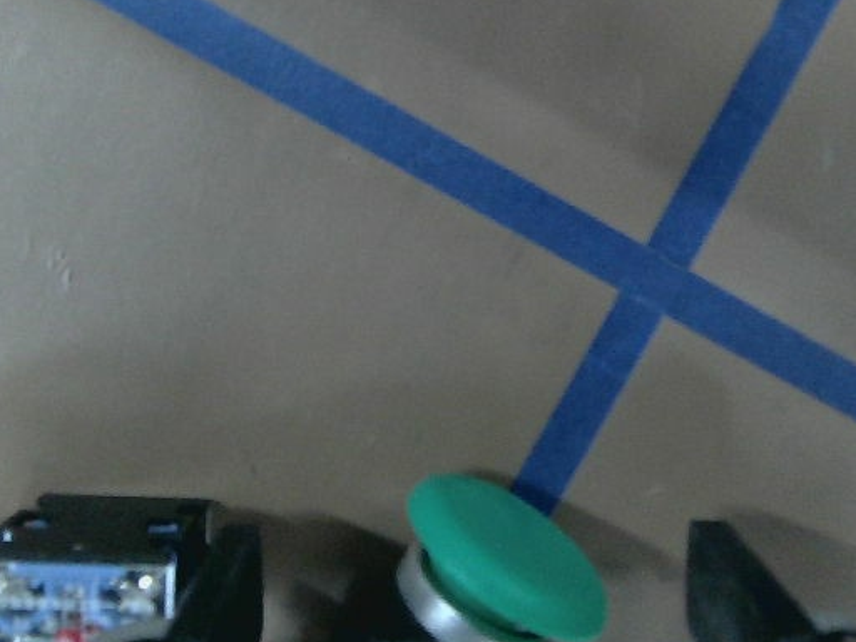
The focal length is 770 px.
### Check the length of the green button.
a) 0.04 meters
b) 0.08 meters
a

